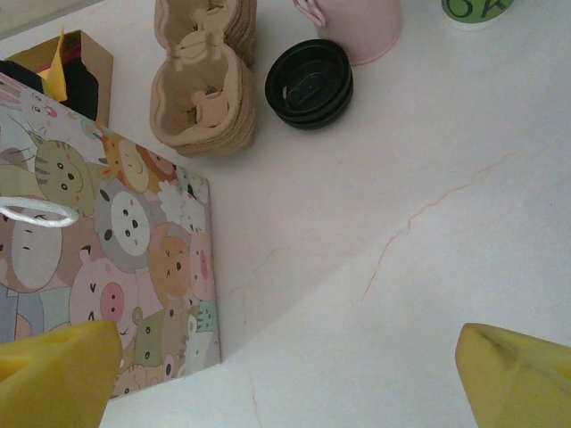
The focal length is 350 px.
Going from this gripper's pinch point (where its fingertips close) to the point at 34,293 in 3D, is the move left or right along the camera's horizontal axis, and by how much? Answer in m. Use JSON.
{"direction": "left", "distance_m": 0.132}

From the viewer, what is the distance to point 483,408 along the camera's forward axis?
83 millimetres

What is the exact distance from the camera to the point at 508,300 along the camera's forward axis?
287 millimetres

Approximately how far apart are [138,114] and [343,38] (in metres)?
0.297

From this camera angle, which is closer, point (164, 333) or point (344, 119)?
point (164, 333)

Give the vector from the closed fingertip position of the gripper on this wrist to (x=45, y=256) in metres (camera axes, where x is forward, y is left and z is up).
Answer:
(0.099, 0.134, 0.010)

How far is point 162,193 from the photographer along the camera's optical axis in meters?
0.317

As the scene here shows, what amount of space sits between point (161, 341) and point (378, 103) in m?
0.304

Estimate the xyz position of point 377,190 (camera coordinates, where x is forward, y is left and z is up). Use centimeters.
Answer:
(34.5, -9.3, 2.3)

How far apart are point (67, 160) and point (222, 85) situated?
0.204 meters

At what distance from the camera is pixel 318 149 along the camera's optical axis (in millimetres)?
378

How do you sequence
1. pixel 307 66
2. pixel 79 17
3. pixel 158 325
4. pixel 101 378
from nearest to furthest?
1. pixel 101 378
2. pixel 158 325
3. pixel 307 66
4. pixel 79 17

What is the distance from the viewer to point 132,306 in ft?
0.811

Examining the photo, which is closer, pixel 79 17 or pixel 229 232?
pixel 229 232

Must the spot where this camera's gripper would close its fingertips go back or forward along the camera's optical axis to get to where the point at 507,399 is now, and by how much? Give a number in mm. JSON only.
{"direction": "back", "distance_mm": 20}

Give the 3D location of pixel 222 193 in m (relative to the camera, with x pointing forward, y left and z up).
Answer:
(0.407, 0.071, 0.023)

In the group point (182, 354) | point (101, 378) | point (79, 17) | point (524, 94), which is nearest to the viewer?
point (101, 378)

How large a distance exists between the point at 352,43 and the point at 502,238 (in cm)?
23.3

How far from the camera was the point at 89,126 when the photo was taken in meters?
0.261

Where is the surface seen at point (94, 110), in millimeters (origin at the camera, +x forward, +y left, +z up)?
(487, 266, 146)

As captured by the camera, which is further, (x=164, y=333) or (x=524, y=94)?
(x=524, y=94)

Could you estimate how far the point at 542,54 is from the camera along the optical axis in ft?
1.054

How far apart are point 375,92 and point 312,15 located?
0.100 meters

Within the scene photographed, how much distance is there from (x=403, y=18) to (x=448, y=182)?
19.3 cm

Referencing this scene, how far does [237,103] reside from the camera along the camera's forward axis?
328 mm

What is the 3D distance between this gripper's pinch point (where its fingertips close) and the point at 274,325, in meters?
0.268

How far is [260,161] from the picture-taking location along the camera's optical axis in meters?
0.399
